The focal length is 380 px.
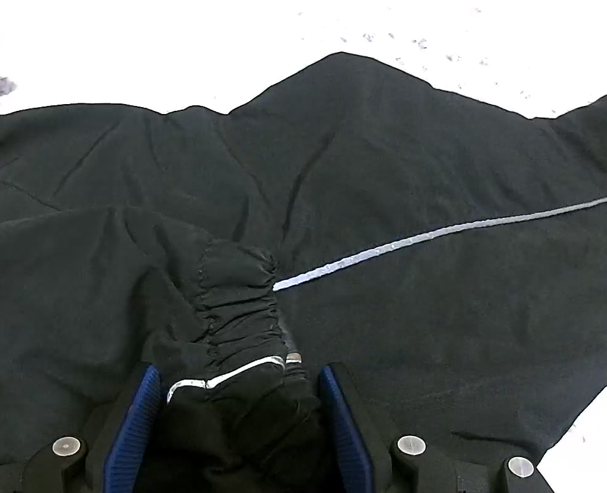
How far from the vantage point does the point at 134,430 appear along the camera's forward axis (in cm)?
7.5

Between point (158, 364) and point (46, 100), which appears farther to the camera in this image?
point (46, 100)

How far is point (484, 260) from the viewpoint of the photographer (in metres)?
0.17

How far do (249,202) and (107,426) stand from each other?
0.11 metres

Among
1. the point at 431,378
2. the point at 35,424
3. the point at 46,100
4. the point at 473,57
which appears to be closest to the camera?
the point at 35,424

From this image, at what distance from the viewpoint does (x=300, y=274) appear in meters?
0.15

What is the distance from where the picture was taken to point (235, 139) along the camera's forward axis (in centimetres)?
18.5

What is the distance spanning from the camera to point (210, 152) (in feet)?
0.57

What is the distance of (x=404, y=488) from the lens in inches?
2.54

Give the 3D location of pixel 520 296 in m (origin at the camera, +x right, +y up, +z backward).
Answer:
(0.106, -0.022, -0.164)

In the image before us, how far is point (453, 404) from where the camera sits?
0.13 meters

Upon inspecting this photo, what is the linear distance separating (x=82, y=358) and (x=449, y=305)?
144mm

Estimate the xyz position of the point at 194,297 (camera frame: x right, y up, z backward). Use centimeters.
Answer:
(-3.7, -1.7, -12.5)

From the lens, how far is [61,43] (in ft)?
1.07

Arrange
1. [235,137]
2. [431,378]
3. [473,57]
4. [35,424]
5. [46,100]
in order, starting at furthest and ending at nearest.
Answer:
[473,57] → [46,100] → [235,137] → [431,378] → [35,424]

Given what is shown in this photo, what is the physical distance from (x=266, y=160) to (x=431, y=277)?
0.09 meters

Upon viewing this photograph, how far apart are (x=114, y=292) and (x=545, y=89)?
1.303 ft

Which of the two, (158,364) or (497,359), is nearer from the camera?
(158,364)

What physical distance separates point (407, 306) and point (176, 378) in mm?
93

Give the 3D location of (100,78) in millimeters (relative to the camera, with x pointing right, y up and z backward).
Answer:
(-171, 151, -277)

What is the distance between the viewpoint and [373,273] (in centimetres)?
15.5

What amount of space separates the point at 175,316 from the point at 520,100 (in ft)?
1.16

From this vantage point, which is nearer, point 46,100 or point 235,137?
point 235,137
